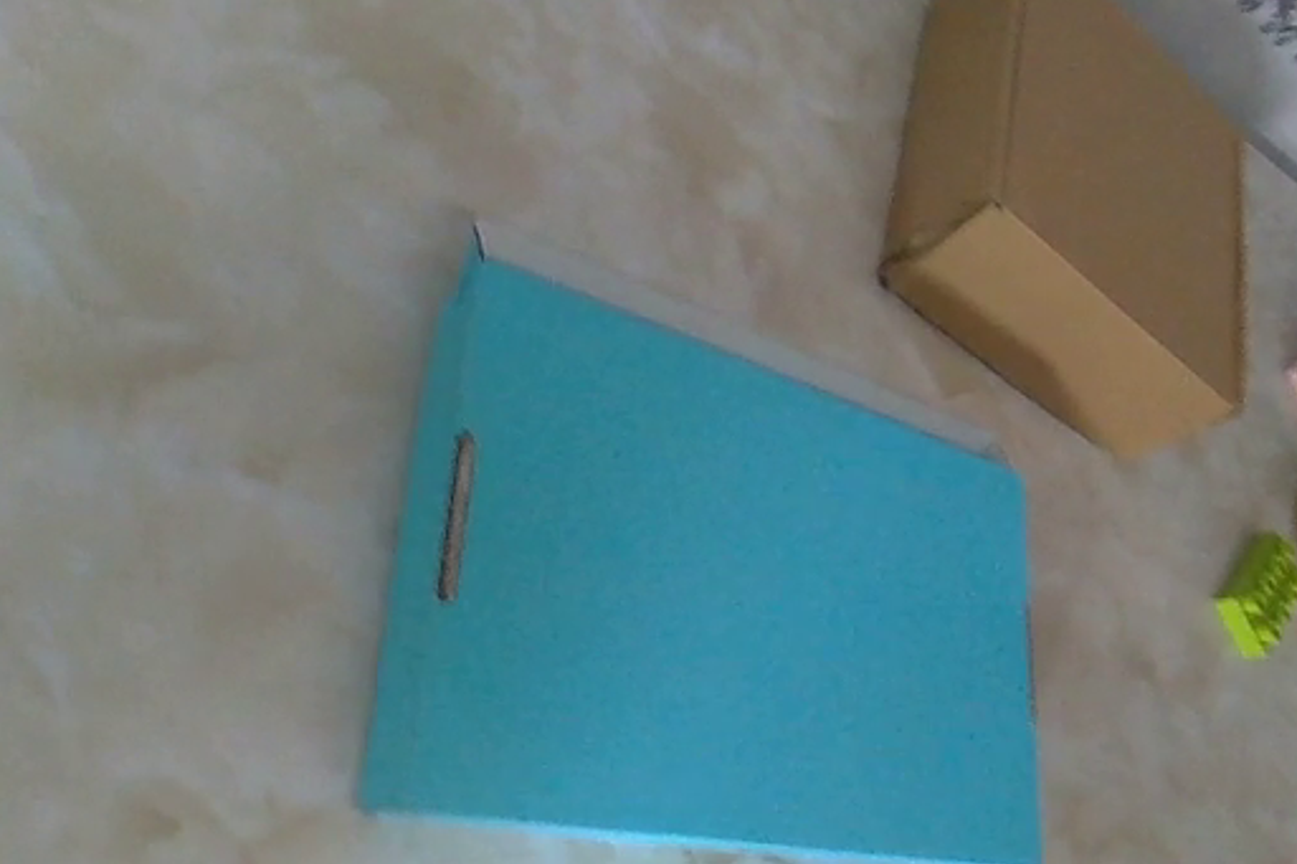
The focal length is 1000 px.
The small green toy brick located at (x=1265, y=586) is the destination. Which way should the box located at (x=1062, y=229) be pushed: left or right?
right
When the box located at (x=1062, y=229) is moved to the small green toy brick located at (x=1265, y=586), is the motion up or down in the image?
down
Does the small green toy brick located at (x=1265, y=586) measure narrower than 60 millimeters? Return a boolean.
true
